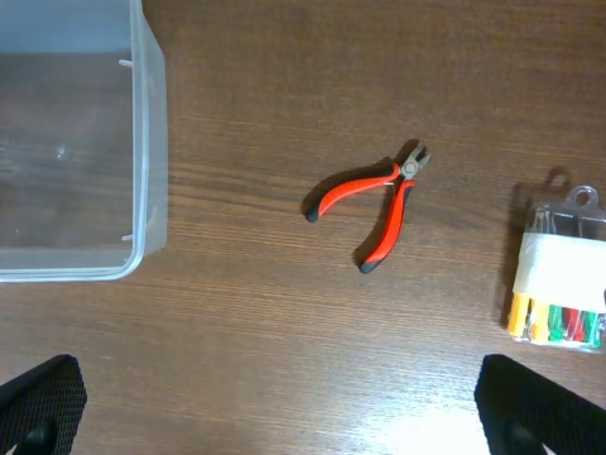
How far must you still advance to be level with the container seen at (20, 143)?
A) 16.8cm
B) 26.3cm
B)
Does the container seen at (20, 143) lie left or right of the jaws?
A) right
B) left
B)
